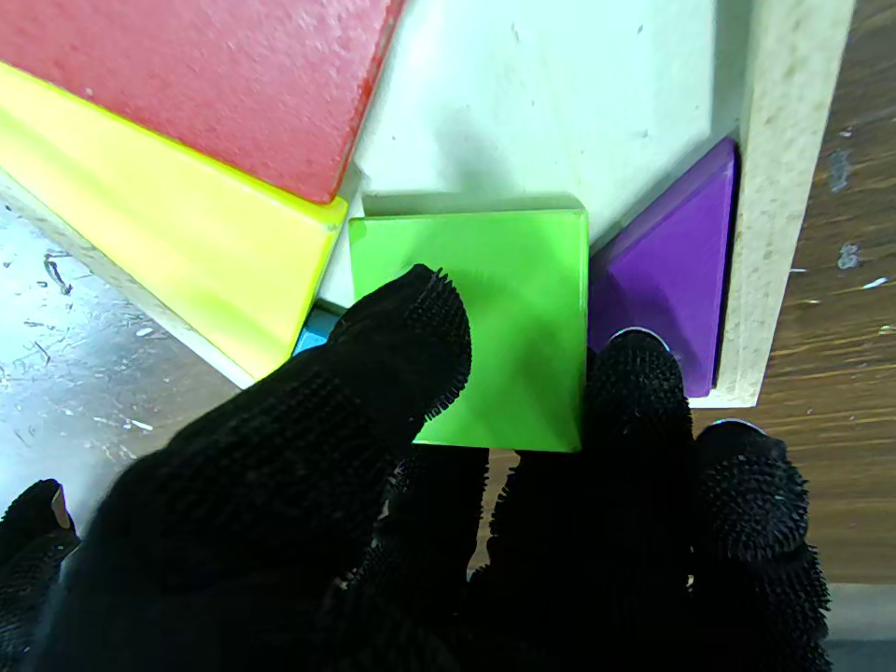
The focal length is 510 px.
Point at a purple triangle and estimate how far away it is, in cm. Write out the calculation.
Position in the image: (669, 271)
Opposite edges: (597, 254), (729, 269)
Span in the image = sqrt((729 - 597)^2 + (269 - 254)^2) = 133 px
True span: about 2.5 cm
Distance from the camera = focal length * true span / span in the image = 510 * 2.5 / 133 = 9.6 cm
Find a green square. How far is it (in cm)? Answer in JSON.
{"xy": [491, 308], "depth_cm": 10.8}
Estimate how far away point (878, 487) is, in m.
0.181
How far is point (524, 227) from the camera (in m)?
0.098
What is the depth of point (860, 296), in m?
0.109
